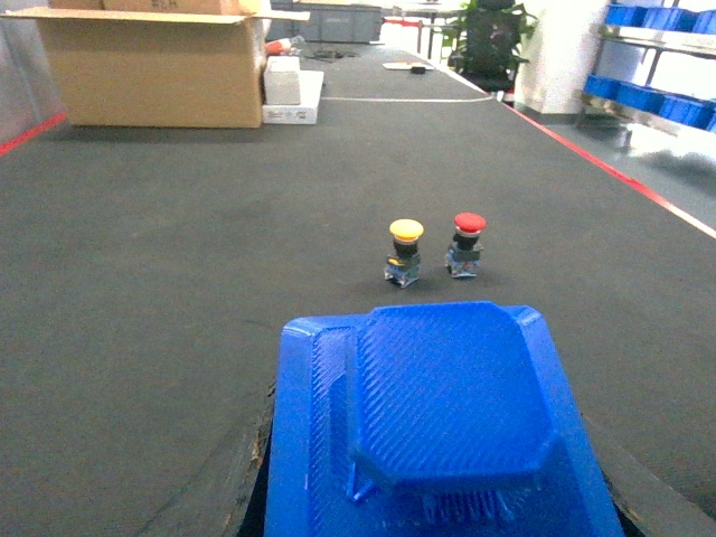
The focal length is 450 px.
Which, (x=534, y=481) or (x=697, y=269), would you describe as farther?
(x=697, y=269)

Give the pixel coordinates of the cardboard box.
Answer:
(157, 66)

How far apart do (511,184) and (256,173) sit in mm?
498

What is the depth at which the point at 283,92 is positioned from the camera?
1.141 meters

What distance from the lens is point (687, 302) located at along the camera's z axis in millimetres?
564

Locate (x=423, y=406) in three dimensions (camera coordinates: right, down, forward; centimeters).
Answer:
(0.8, 1.8, 6.4)

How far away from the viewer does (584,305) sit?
547mm

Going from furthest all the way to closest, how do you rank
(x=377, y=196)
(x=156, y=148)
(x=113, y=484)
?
(x=156, y=148) → (x=377, y=196) → (x=113, y=484)

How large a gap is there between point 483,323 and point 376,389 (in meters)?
0.021

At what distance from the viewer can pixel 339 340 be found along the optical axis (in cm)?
7.5

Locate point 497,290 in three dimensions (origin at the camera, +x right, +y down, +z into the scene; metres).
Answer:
(0.161, 0.013, 0.564)

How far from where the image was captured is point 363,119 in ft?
4.104

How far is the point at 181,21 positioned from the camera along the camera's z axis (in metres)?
0.906

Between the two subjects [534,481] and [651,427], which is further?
[651,427]

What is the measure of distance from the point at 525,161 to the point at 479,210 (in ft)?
1.023

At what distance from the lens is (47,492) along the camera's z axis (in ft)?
1.093

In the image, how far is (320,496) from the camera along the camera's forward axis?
0.205 feet

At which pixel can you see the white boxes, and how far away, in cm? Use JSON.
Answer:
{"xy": [289, 90], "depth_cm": 114.2}

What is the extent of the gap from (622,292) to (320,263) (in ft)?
1.287
